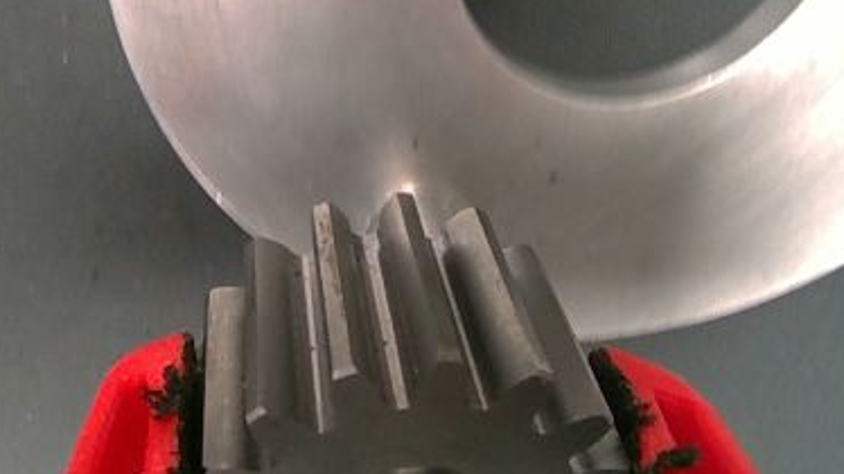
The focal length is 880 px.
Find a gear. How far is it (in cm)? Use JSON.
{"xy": [411, 436], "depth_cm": 7.7}
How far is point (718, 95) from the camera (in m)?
0.12
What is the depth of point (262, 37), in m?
0.12
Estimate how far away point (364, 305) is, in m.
0.08
